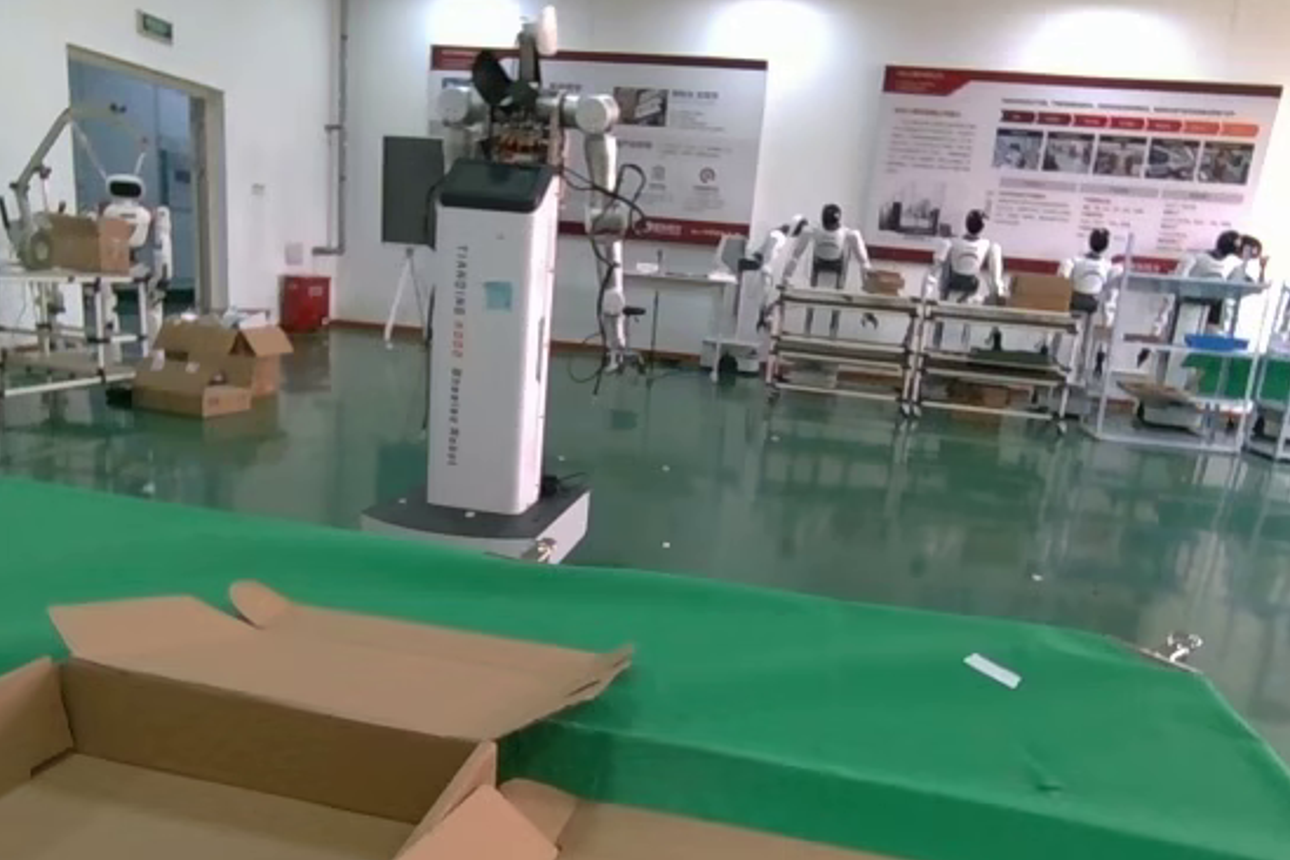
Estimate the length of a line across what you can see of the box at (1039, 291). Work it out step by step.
True size ≈ 35.1 cm
Edges: (1012, 289), (1070, 295)
Size in pixels = √((1070 - 1012)² + (295 - 289)²) = 58 px
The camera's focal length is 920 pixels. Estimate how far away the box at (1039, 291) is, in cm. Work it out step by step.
Depth = focal length · true size / size in pixels = 920 · 35.1 / 58 = 556.8 cm
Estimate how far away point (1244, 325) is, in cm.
554.0
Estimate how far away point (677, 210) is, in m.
6.494
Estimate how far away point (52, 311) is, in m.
4.859
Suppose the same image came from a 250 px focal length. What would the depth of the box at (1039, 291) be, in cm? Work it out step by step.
Depth = focal length · true size / size in pixels = 250 · 35.1 / 58 = 151.3 cm
